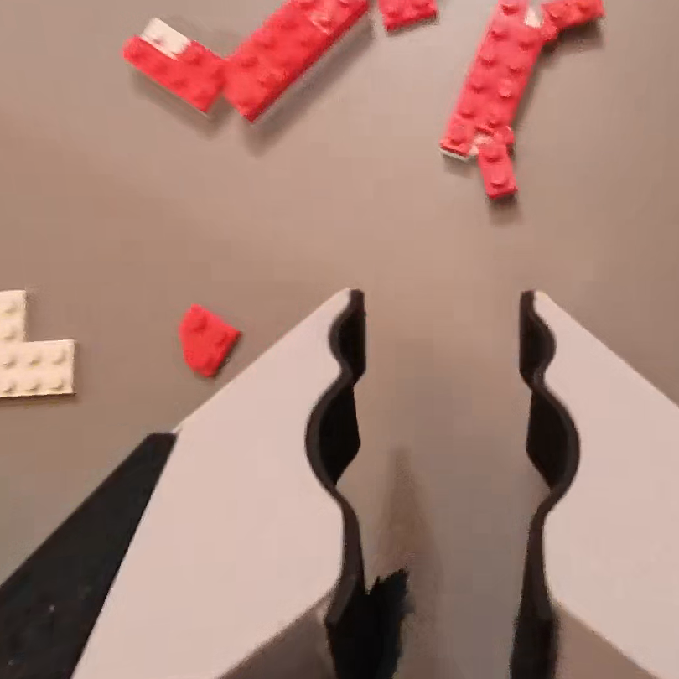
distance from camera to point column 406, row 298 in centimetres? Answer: ~19.1 centimetres
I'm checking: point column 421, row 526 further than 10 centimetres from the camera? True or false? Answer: true
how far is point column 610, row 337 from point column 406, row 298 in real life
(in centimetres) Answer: ~5.8 centimetres
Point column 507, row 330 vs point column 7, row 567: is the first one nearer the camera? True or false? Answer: true
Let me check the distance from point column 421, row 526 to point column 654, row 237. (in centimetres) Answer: ~10.2 centimetres
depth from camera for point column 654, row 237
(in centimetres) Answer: ~17.3 centimetres
